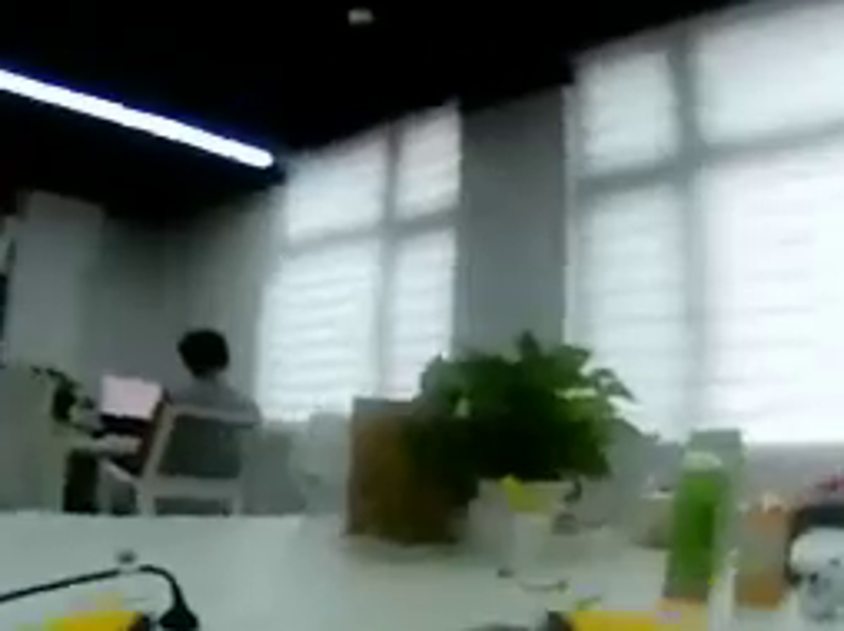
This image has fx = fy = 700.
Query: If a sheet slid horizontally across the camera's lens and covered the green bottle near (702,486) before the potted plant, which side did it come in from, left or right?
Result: right
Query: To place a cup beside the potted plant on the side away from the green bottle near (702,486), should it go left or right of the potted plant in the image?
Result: left
